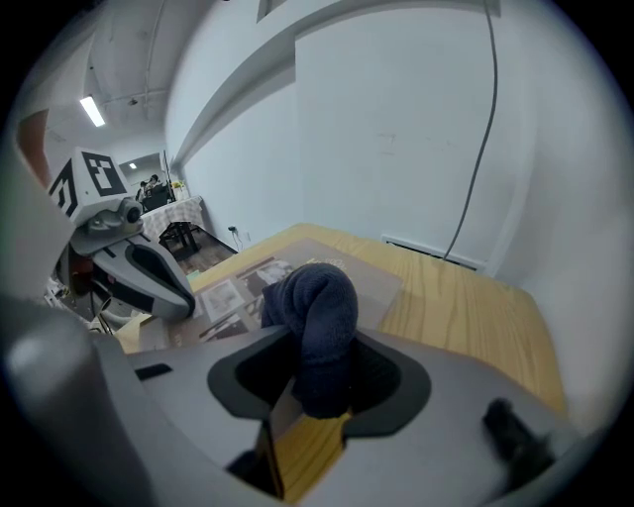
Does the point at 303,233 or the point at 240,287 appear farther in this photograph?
the point at 303,233

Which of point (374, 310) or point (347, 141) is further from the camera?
point (347, 141)

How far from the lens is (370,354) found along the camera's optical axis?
0.069m

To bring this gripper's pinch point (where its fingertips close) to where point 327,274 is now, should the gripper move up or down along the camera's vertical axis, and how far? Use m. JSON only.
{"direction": "up", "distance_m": 0.038}

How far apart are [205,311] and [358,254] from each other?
0.253 meters

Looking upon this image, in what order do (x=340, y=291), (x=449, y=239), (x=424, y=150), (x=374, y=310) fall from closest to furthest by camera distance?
(x=340, y=291), (x=374, y=310), (x=424, y=150), (x=449, y=239)

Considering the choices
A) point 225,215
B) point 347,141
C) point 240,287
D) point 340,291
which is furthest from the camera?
point 225,215

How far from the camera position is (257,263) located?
198 millimetres

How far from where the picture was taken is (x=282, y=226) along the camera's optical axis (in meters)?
0.888

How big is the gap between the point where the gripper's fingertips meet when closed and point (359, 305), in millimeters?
57

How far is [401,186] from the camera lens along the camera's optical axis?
0.363m

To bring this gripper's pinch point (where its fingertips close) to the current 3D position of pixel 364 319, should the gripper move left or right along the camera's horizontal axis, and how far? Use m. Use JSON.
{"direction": "right", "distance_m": 0.048}

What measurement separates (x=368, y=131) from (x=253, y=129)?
74.8 centimetres

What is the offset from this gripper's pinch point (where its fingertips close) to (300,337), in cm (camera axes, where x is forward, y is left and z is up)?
(-1.5, 0.5, -0.3)

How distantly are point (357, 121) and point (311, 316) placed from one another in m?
0.502

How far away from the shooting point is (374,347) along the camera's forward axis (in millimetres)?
70

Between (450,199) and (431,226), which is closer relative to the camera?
(450,199)

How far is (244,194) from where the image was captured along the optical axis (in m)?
1.023

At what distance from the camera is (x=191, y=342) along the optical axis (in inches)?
3.89

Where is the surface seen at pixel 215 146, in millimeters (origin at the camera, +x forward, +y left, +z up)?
(1025, 934, 967)

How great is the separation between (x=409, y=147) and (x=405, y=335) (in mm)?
421

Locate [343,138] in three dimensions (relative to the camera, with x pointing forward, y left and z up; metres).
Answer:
(0.391, -0.076, 0.352)

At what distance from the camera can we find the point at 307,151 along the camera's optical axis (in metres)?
0.482

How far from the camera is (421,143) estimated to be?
280mm

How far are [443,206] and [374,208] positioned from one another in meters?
0.196

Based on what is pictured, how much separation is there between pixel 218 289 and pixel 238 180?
114.4cm

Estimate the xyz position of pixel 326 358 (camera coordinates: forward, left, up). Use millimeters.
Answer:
(76, -5, -62)
